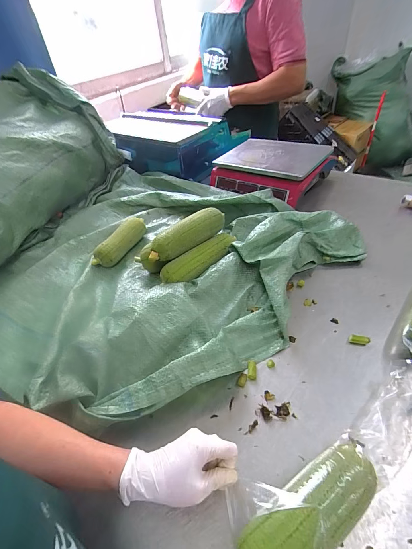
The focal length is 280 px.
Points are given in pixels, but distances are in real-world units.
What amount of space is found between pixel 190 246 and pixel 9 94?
0.898 meters

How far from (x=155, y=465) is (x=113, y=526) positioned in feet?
0.351

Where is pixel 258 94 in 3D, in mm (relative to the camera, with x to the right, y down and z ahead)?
(196, -667, 1039)

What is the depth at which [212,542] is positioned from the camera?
30.8 centimetres

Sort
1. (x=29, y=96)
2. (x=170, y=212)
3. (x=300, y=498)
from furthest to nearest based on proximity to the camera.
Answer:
(x=29, y=96) → (x=170, y=212) → (x=300, y=498)

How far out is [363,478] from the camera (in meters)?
0.295

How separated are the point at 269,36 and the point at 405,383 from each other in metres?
1.164

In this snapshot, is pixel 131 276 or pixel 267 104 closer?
pixel 131 276

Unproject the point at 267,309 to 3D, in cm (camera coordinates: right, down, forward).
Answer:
(11.6, 6.7, 52.4)

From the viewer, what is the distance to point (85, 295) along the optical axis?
0.602 m

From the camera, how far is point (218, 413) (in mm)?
413

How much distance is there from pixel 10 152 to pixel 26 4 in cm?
63.7

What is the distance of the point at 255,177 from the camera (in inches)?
31.34

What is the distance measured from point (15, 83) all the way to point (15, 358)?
0.949 m

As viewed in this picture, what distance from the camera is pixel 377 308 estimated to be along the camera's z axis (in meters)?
0.516

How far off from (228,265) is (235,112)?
85.9cm

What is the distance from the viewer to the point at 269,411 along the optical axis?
399mm

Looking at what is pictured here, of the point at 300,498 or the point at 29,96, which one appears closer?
the point at 300,498

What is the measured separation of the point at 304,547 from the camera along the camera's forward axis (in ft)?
0.840

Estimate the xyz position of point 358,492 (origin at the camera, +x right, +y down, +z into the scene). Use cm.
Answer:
(16.0, 22.9, 28.7)

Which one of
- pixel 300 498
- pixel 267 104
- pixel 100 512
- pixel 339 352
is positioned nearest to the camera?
pixel 300 498

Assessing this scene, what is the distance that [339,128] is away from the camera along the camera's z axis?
2.321 m

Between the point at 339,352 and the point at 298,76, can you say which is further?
the point at 298,76
